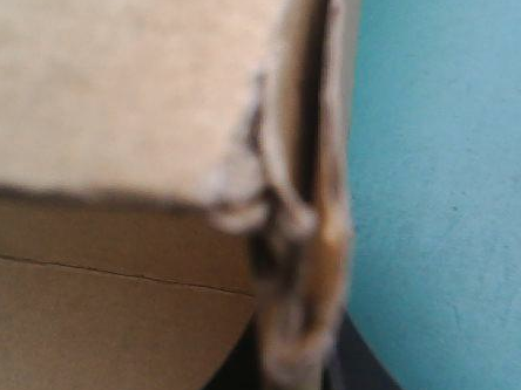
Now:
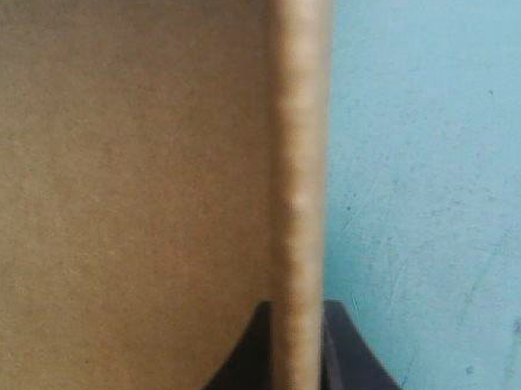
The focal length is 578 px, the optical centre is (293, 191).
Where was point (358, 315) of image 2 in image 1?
[462, 335]
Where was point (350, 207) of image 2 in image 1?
[452, 205]
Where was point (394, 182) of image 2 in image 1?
[508, 175]
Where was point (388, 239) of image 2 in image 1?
[501, 244]
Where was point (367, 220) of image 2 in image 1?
[474, 221]
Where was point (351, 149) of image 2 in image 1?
[454, 136]
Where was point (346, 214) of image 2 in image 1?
[448, 213]
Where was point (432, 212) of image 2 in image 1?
out of view
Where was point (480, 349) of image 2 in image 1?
out of view
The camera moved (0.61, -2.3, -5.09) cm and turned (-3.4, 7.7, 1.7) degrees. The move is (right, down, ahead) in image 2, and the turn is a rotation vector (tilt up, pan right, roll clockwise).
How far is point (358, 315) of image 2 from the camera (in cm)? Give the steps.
Match in image 1: (462, 335)
Lens distortion: small
Without the rotation = (462, 335) rotated by (3.4, -7.7, -1.7) degrees = (382, 292)
Disparity in x = 382 - 358 = 24 px
Pixels from centre = 382 - 293 = 89 px
Depth = (focal length * move right - pixels from centre * move ahead) / disparity = (578 * 0.61 - 89 * (-5.09)) / 24 = (352.58 - (-453.01)) / 24 = 805.59 / 24 = 33.6 cm
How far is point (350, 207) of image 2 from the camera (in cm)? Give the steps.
Match in image 1: (452, 205)
Lens distortion: small
Without the rotation = (452, 205) rotated by (3.4, -7.7, -1.7) degrees = (371, 167)
Disparity in y = 167 - 207 = -40 px
Pixels from centre = 167 - 191 = -24 px
Depth = (focal length * move down - pixels from centre * move ahead) / disparity = (578 * (-2.3) - (-24) * (-5.09)) / (-40) = (-1329.4 - 122.16) / (-40) = -1451.56 / (-40) = 36.3 cm
